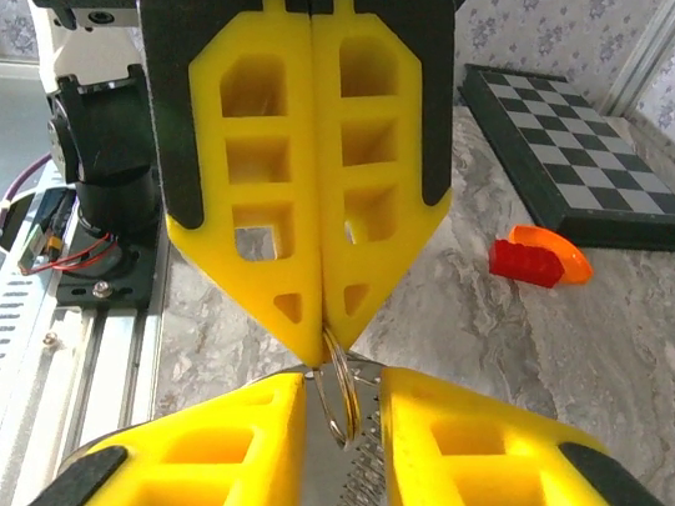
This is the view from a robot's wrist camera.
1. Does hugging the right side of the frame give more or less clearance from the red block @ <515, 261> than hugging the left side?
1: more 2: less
2
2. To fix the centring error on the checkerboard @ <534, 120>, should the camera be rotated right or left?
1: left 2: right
2
